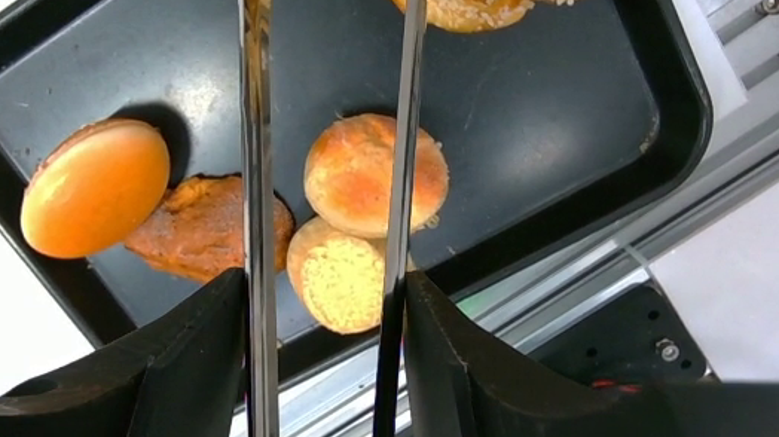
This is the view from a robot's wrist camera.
Is less or more of the round bun near (100, 183) found on the photo's right half than on its left half?
[1] less
[2] more
1
To tow the shallow black rectangular tray near (568, 116) toward the nearer side edge of the picture, do you pull it left?
[1] yes
[2] no
2
